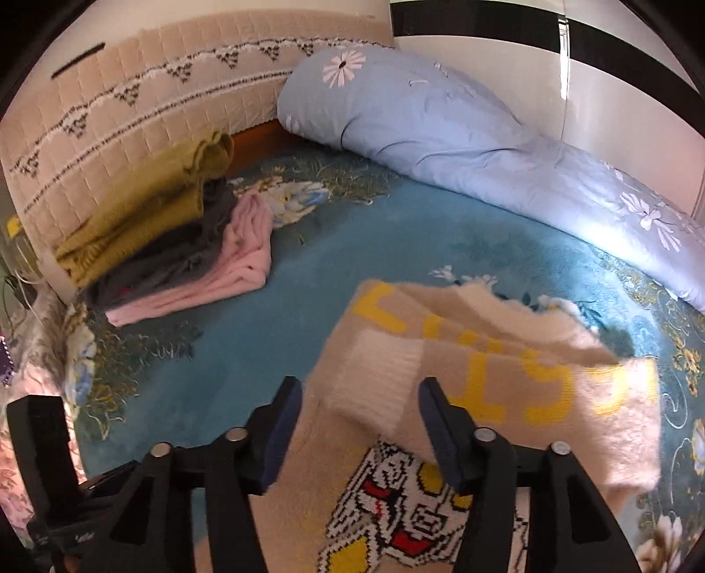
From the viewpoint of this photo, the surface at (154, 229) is 22.9 cm away.
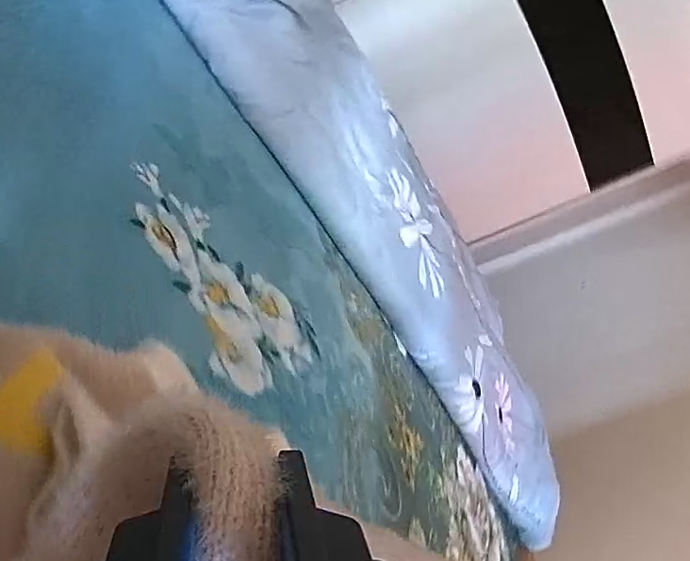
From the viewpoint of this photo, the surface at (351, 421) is 55.3 cm away.
